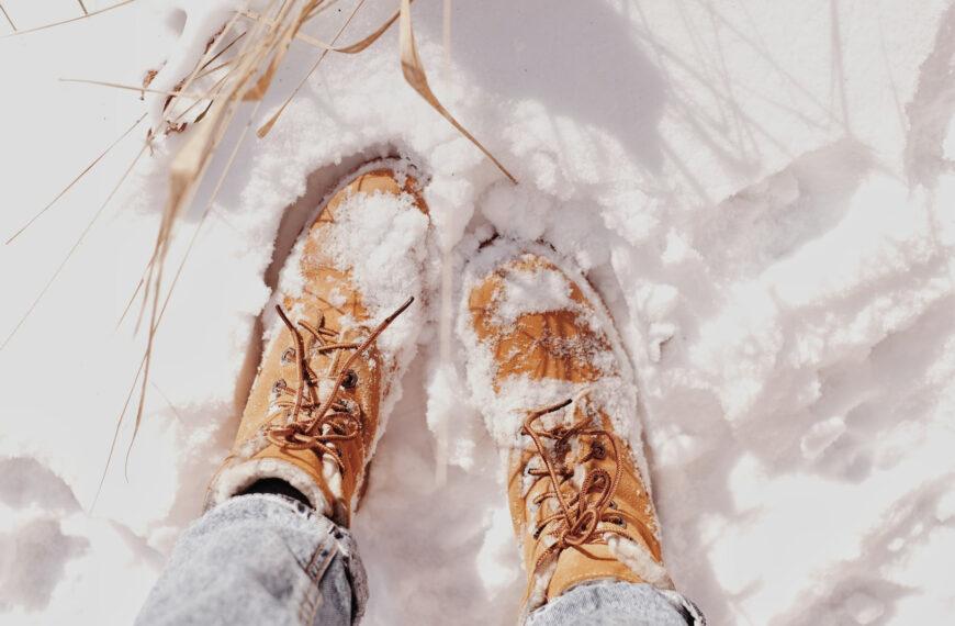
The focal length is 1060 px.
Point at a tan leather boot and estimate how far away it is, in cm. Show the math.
Position in the image: (561, 421)
Endpoints: (505, 239), (600, 579)
Size in the image = √((600 - 505)² + (579 - 239)²) = 353 px
True size ≈ 25.0 cm
Depth = focal length · true size / size in the image = 1060 · 25.0 / 353 = 75.1 cm
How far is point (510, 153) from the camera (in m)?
0.716
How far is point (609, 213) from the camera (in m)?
0.724
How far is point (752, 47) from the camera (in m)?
0.705
